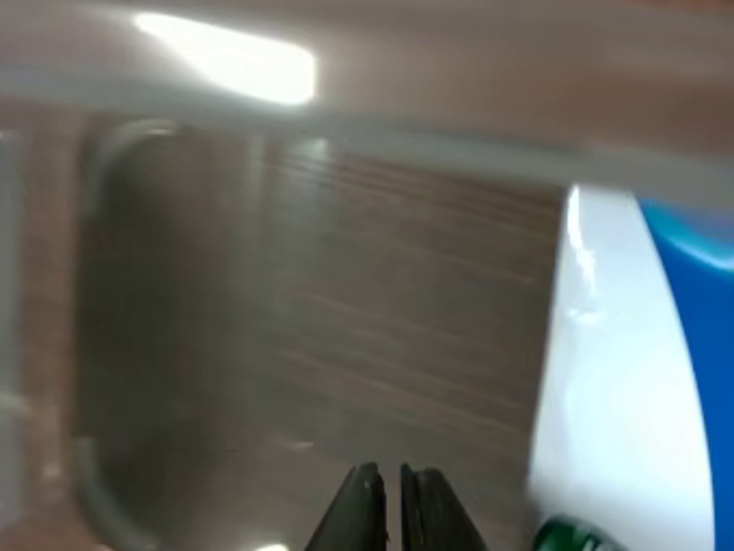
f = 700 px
How much distance lies between the spot at pixel 504,491 and the spot at pixel 3,247, point to point?
Options: 4.9 in | 3.3 in

4.9 in

Can you tell me whether the spot at pixel 3,247 or the spot at pixel 374,269 is closer to the camera?
Options: the spot at pixel 3,247 | the spot at pixel 374,269

the spot at pixel 374,269

In this photo, does the spot at pixel 121,5 lie less than 2 in from the point the shot was taken from?
Options: No | Yes

No

Of the spot at pixel 68,238 and the spot at pixel 504,491, is the latter farther from the camera?
Options: No | Yes

No

Do you think the spot at pixel 378,39 or the spot at pixel 89,204 is closer to the camera?
Options: the spot at pixel 89,204 | the spot at pixel 378,39

the spot at pixel 378,39

